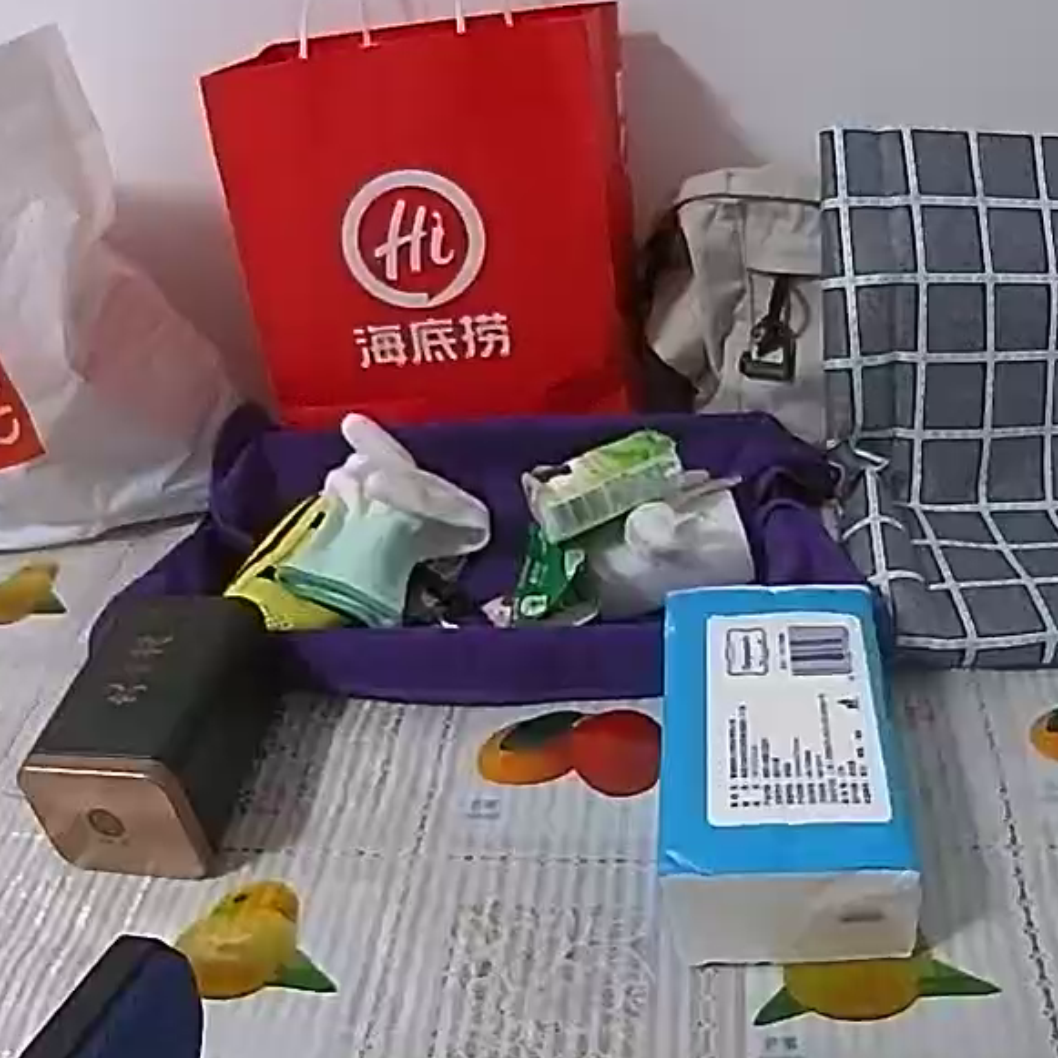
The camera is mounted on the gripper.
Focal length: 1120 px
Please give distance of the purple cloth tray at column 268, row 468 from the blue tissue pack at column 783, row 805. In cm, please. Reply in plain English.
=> As the crow flies, the purple cloth tray at column 268, row 468 to the blue tissue pack at column 783, row 805 is 44.4 cm.
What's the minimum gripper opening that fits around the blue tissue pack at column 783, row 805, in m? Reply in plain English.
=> A gripper closing on the blue tissue pack at column 783, row 805 needs an opening of about 0.086 m.
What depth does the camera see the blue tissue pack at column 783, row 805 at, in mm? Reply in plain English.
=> The blue tissue pack at column 783, row 805 has a depth from the camera of 388 mm.
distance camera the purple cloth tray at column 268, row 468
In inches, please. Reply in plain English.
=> The depth of the purple cloth tray at column 268, row 468 is 26.6 in.
